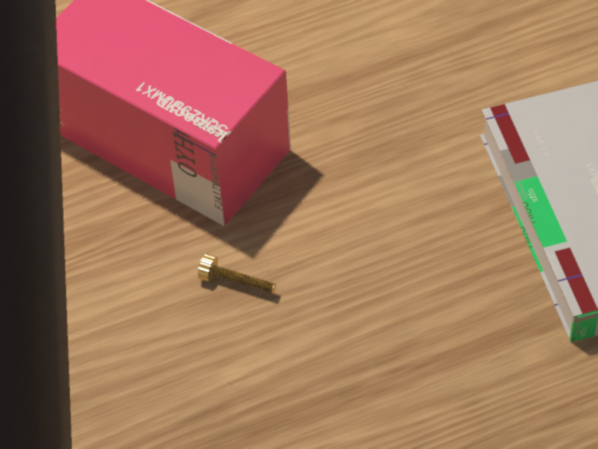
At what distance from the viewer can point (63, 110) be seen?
107.3 centimetres

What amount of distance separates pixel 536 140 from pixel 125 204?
235mm

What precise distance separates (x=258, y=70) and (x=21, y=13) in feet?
1.52

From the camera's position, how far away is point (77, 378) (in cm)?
100.1

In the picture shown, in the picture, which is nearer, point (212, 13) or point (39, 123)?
point (39, 123)

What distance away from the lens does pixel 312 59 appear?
3.693ft

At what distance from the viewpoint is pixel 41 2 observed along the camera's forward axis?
576mm

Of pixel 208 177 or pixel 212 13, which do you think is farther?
pixel 212 13

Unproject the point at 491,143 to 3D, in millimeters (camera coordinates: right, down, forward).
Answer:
(110, -46, 1072)

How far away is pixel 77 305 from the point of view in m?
1.03

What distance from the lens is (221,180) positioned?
1023mm

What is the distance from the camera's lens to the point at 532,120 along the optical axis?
1.06 meters

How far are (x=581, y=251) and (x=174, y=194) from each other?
0.23 metres

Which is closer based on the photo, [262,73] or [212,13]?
[262,73]

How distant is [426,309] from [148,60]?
205 millimetres

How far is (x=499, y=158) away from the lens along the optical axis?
106.4 centimetres

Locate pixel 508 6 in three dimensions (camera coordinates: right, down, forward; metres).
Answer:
(0.128, -0.133, 1.145)
